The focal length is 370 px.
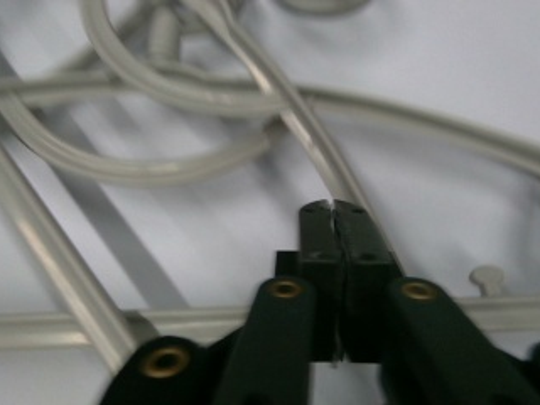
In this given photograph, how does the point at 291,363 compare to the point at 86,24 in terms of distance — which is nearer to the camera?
the point at 291,363

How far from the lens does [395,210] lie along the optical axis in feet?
0.475

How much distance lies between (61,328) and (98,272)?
0.050 meters

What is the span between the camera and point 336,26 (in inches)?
7.34

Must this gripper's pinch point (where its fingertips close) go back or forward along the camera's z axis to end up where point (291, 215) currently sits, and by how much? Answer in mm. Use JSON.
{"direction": "forward", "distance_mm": 35}

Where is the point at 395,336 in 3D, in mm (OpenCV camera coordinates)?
(23, 24, 65)

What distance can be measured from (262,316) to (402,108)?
109 millimetres

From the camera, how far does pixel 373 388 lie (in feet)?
0.327

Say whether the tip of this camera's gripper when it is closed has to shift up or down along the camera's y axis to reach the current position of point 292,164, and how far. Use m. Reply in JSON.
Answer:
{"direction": "up", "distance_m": 0.025}

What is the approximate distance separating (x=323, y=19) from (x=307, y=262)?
6.11 inches

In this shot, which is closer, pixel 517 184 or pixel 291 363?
pixel 291 363

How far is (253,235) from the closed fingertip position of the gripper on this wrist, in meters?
0.040

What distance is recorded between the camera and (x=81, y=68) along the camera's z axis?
0.561ft

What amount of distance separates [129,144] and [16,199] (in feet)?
0.228

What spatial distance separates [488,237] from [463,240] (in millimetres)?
10

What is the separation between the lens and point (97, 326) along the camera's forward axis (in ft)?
0.294

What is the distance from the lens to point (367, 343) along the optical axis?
7.7cm

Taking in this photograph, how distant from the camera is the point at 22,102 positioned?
146 mm

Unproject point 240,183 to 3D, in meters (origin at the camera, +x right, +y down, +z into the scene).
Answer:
(-0.012, -0.008, 0.154)

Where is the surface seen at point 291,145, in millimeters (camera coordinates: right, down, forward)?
(9, -25, 160)

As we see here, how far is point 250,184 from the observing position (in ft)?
0.504

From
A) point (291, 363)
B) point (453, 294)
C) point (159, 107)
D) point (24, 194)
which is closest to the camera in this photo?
point (291, 363)

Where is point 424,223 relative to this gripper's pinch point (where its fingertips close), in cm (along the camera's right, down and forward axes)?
(4.5, 0.0, 3.0)

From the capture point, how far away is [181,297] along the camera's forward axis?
5.40 inches

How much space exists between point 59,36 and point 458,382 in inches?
8.91

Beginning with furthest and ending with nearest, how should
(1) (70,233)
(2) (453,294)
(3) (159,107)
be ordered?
1. (3) (159,107)
2. (1) (70,233)
3. (2) (453,294)

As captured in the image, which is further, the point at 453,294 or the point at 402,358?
the point at 453,294
